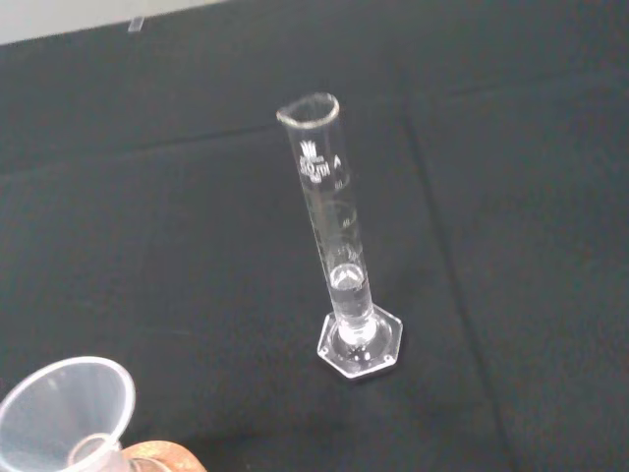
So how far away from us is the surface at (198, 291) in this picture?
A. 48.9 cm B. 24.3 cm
A. 48.9 cm
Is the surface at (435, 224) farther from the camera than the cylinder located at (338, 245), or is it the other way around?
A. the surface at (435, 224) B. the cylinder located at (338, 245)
A. the surface at (435, 224)
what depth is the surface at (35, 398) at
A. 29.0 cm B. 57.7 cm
A. 29.0 cm
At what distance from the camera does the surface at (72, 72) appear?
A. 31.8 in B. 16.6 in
A. 31.8 in
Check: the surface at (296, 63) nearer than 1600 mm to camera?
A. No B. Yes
B. Yes
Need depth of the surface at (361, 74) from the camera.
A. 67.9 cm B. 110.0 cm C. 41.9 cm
A. 67.9 cm
